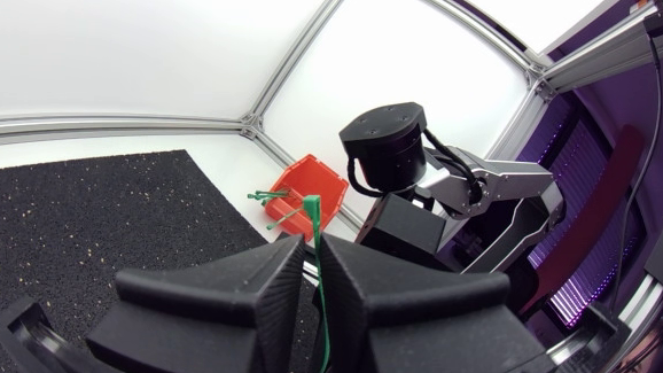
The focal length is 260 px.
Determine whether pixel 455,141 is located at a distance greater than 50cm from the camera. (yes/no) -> yes
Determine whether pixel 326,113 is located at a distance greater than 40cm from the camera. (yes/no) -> yes
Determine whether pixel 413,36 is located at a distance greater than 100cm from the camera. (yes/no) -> no
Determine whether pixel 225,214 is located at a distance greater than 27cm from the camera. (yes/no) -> yes
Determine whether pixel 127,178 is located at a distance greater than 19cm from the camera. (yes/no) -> yes
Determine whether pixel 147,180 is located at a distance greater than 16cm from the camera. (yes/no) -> yes
